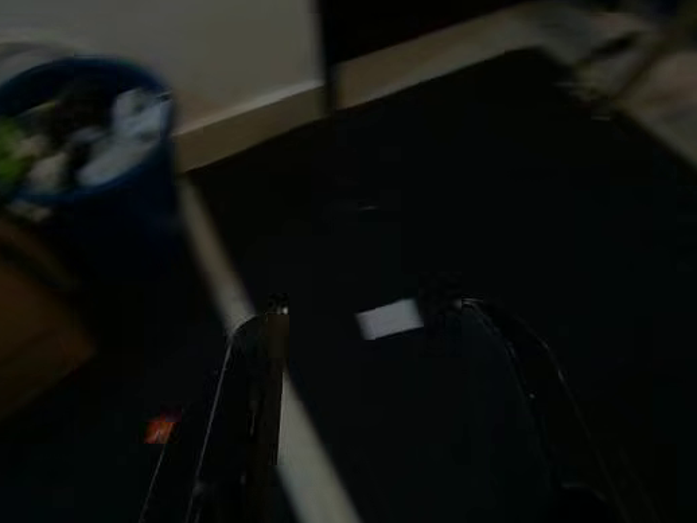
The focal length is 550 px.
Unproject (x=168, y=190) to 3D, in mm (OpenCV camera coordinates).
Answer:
(-289, -115, 871)

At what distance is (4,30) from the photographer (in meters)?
0.760

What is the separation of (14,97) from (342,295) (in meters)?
0.584

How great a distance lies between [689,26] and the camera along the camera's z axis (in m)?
0.916

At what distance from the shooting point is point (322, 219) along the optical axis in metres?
1.002

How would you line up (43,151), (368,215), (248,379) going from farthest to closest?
(368,215) → (43,151) → (248,379)

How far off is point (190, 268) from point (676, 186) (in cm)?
89.6

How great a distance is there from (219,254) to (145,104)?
0.282 metres

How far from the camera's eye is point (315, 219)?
1.002 meters

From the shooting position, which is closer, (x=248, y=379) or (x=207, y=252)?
(x=248, y=379)

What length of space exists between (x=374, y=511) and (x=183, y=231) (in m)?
0.570

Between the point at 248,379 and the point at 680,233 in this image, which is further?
the point at 680,233

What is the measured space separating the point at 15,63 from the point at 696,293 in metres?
1.118

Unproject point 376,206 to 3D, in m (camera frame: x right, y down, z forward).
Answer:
(0.050, -0.102, 1.016)

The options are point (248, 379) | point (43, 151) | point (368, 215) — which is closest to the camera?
point (248, 379)

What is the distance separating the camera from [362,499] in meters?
0.732

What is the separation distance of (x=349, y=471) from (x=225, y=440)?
0.729 meters

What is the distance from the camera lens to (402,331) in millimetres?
862

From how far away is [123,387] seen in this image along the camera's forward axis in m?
0.844

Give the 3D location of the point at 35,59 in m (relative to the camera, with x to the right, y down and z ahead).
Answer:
(-0.477, -0.307, 0.810)

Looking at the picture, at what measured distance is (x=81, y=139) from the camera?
0.804 m

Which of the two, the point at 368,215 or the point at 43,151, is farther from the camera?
the point at 368,215

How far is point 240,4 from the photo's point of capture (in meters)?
0.917
